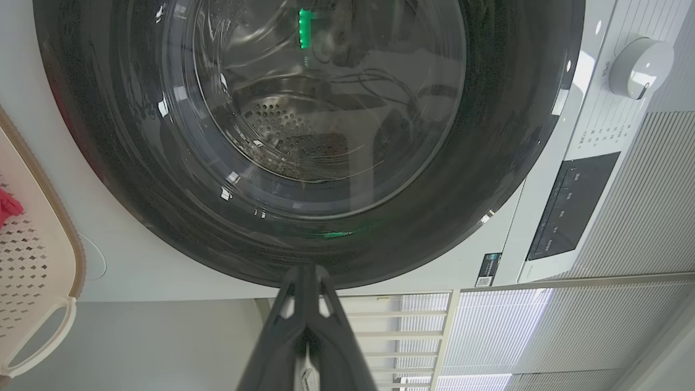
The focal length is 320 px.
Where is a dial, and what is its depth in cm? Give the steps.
Location: (641, 68)
Edge pixels: (633, 98), (648, 37)
Size in pixels = √((648 − 633)² + (98 − 37)²) = 63 px
True size ≈ 6.0 cm
Distance from the camera = focal length × true size ÷ size in pixels = 320 × 6.0 ÷ 63 = 30.5 cm
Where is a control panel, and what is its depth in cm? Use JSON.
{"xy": [566, 206], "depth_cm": 41.7}
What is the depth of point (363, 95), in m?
0.365
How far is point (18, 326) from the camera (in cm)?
35.8
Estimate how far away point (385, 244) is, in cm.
39.8
